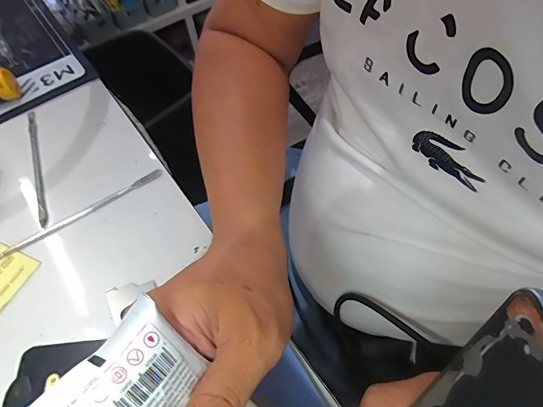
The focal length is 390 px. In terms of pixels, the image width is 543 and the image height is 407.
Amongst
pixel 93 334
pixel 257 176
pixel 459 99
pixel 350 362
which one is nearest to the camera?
pixel 459 99

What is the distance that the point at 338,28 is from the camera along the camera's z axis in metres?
0.274

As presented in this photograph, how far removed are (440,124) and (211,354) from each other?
0.194 m

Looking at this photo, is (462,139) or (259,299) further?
(462,139)

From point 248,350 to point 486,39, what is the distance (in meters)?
0.188

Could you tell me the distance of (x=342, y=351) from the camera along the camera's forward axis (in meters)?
0.380

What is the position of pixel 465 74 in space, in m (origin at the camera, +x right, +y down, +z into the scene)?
(0.107, -0.071, 0.212)

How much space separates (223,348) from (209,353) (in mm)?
11

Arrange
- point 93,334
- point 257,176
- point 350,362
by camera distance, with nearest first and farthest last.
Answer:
point 257,176 < point 350,362 < point 93,334

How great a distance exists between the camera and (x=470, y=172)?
0.818 feet

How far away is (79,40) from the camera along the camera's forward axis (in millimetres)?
1197

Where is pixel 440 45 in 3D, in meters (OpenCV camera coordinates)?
(0.094, -0.087, 0.214)

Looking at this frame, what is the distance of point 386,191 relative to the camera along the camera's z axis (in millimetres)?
307

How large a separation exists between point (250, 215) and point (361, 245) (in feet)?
0.400

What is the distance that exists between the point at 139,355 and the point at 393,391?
14.5 centimetres

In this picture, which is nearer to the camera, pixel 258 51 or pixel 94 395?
pixel 94 395

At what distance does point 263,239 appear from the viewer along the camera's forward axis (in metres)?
0.240

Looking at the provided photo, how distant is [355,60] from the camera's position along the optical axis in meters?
0.273

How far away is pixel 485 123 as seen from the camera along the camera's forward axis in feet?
0.718

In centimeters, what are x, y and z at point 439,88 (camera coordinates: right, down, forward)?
(10.1, -6.9, 23.2)

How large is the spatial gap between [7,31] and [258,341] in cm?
52.7

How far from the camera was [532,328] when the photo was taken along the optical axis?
4.98 inches

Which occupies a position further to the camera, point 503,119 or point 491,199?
point 491,199
